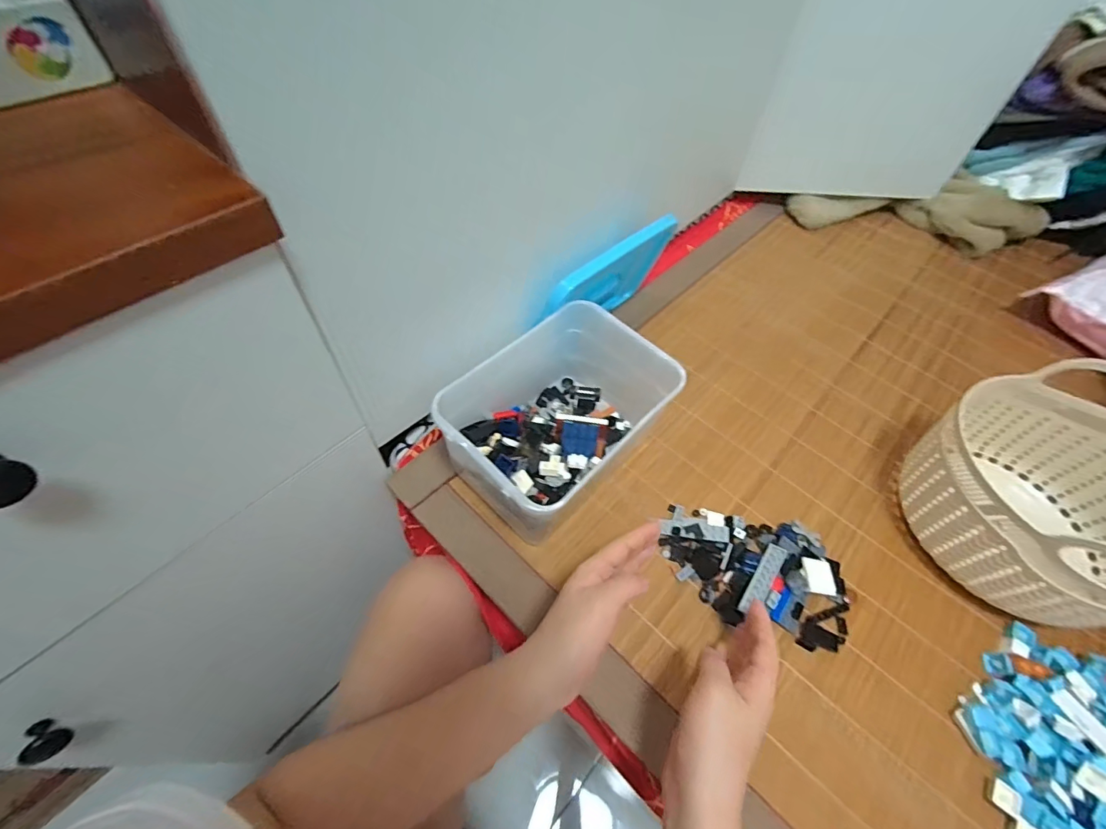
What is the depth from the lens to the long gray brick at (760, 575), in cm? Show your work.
Edge pixels: (779, 546), (745, 615)
Physical size parallel to the image plane ≈ 7.4 cm
Size in the image = sqrt((779 - 745)^2 + (615 - 546)^2) = 77 px
Focal length ≈ 470 px
Distance = focal length * physical size / size in the image = 470 * 7.4 / 77 = 45.2 cm
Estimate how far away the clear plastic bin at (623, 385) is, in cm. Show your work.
Edge pixels: (471, 486), (630, 327)
Physical size parallel to the image plane ≈ 22.8 cm
Size in the image = sqrt((630 - 471)^2 + (486 - 327)^2) = 225 px
Distance = focal length * physical size / size in the image = 470 * 22.8 / 225 = 47.6 cm
